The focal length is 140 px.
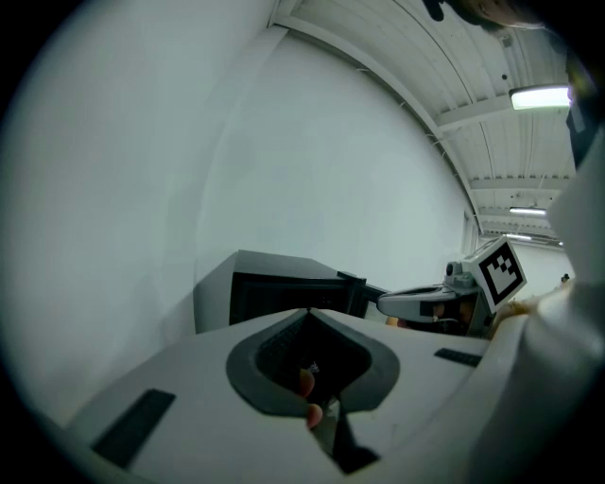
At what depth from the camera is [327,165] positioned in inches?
29.76

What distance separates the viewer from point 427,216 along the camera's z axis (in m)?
1.280

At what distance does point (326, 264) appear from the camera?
2.642 feet

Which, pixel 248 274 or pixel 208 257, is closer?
pixel 248 274

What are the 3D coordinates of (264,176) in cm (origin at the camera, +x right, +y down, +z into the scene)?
(-19.1, -30.2, 63.2)

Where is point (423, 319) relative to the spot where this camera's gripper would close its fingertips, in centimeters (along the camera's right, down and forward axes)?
(14.1, 4.7, 2.4)

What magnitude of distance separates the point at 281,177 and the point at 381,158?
0.810 meters

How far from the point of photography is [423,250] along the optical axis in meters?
1.273

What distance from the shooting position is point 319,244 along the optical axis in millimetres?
777

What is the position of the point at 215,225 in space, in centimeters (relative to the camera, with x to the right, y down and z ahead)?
(-39.5, -6.4, 57.1)

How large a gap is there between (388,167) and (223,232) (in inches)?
47.44

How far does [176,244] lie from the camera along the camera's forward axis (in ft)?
1.510

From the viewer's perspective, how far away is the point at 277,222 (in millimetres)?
679

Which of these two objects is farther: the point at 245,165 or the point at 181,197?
the point at 245,165

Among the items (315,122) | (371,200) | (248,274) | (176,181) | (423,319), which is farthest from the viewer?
(371,200)

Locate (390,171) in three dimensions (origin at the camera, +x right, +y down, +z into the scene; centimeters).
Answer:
(68.6, -54.4, 97.4)

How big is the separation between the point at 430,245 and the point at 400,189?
35.14 inches

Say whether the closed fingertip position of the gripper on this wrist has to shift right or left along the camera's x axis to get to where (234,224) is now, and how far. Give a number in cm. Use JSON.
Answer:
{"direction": "left", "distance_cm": 32.1}

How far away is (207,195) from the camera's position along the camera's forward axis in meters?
0.538

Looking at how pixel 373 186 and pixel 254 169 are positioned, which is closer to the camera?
pixel 254 169

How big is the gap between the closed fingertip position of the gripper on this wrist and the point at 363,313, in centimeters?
37.8

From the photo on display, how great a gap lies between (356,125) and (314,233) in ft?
2.775

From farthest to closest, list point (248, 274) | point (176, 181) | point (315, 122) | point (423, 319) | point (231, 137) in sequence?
1. point (315, 122)
2. point (231, 137)
3. point (176, 181)
4. point (248, 274)
5. point (423, 319)

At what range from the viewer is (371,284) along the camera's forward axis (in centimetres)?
97.3

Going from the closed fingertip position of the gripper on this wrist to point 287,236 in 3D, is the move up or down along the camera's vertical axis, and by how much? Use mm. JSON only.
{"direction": "up", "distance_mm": 69}

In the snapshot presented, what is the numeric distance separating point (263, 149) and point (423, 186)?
5.234 feet

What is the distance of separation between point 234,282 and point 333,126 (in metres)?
0.987
